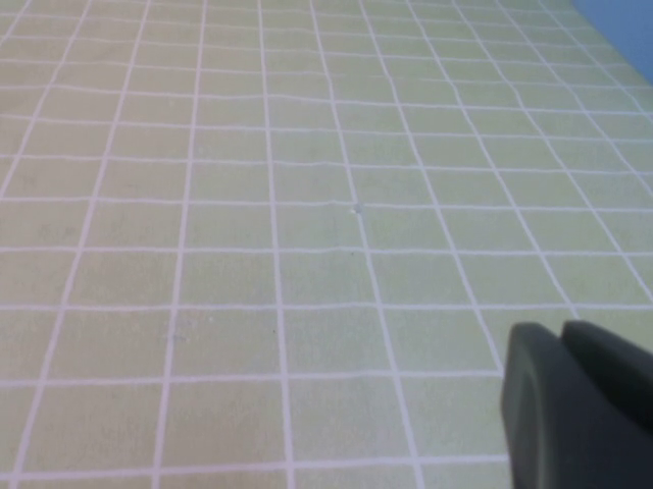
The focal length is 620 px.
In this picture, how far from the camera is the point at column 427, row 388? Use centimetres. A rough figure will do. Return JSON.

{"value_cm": 27}

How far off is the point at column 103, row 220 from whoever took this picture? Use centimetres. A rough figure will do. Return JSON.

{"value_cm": 34}

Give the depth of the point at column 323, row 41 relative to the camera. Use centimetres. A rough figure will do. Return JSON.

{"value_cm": 54}

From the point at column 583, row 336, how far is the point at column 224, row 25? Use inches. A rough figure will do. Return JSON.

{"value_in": 20}

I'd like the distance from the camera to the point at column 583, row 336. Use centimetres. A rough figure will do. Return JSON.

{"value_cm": 11}

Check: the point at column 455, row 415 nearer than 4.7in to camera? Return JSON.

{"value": false}

